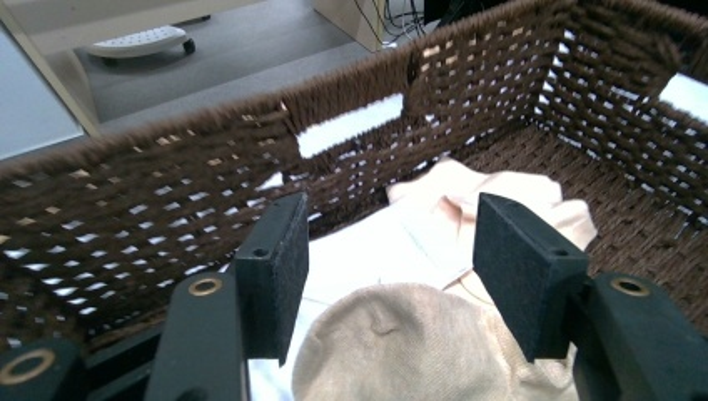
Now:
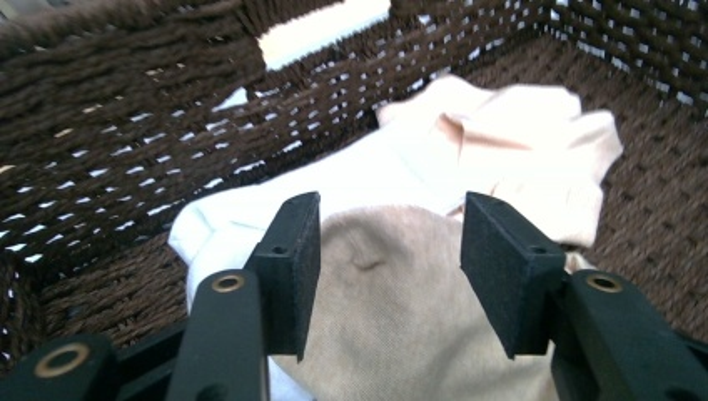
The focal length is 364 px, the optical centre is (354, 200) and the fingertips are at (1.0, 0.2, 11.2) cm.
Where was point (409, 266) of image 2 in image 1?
[419, 335]
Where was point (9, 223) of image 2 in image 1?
[80, 281]
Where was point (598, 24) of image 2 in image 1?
[574, 122]
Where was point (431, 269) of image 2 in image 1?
[437, 338]
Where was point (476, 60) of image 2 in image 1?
[472, 146]
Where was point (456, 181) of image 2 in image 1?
[456, 256]
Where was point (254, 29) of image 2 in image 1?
[295, 130]
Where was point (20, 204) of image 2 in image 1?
[92, 265]
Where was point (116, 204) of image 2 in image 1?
[164, 266]
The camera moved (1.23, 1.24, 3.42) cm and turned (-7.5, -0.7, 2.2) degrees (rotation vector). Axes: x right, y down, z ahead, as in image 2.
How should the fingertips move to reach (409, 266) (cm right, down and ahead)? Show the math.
Match in image 1: (419, 335)
Lens distortion: small
With the camera's turn undone = (419, 335) rotated by (7.5, 0.7, -2.2) degrees = (425, 281)
Parallax in x = 425 - 409 = 16 px
Pixels from centre = 425 - 354 = 71 px
Depth = (focal length * move right - pixels from centre * move ahead) / parallax = (364 * 1.23 - 71 * 3.42) / 16 = (447.72 - 242.82) / 16 = 204.9 / 16 = 12.8 cm
Right of the camera = (x - centre x) * depth / focal length = (409 - 354) * 12.8 / 364 = 1.9 cm
Down from the camera = (y - centre y) * depth / focal length = (266 - 200) * 12.8 / 364 = 2.3 cm
Offset = (right, down, depth) - fingertips = (1.9, 2.3, 12.8) - (1.0, 0.2, 11.2) = (0.9, 2.1, 1.6) cm
Between the fingers? no
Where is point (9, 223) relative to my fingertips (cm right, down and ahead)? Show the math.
Match in image 1: (80, 281)
Lens distortion: small
With the camera's turn undone = (80, 281) rotated by (7.5, 0.7, -2.2) degrees = (95, 242)
Parallax in x = 95 - 9 = 86 px
Pixels from centre = 95 - 354 = -259 px
Depth = (focal length * move right - pixels from centre * move ahead) / parallax = (364 * 1.23 - (-259) * 3.42) / 86 = (447.72 - (-885.78)) / 86 = 1333.5 / 86 = 15.5 cm
Right of the camera: about -14.9 cm
Down from the camera: about 1.0 cm
Offset = (right, down, depth) - fingertips = (-14.9, 1.0, 15.5) - (1.0, 0.2, 11.2) = (-15.9, 0.8, 4.3) cm
Between the fingers? no
